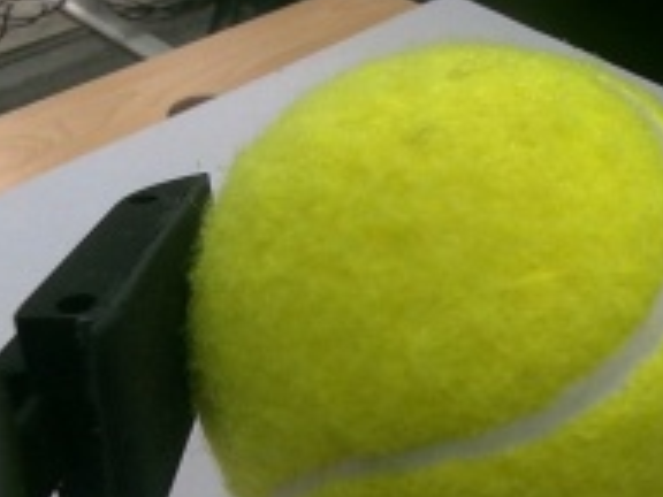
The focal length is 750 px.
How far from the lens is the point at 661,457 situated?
55mm

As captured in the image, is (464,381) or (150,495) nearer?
(464,381)

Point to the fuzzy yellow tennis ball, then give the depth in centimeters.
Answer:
(481,329), 5.4 centimeters

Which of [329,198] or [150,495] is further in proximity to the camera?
[150,495]

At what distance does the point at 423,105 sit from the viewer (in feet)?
0.201

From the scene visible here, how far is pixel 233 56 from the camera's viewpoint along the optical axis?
0.584 metres

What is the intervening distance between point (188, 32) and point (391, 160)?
201.4cm

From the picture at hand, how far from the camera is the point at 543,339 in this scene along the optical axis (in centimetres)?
5.3

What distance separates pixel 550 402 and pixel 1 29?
2.151m

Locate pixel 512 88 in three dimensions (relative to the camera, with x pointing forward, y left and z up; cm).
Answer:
(6.2, -1.5, 1.3)

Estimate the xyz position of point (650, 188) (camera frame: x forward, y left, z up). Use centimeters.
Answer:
(5.8, -2.6, 0.5)

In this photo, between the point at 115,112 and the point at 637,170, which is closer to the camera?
the point at 637,170

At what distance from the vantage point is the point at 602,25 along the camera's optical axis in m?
1.228

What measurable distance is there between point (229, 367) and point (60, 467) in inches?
1.04

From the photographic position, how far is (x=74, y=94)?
1.750ft

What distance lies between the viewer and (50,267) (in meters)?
0.376

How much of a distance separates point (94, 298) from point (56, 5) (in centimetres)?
214.5

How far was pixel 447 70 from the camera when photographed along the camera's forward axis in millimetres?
65
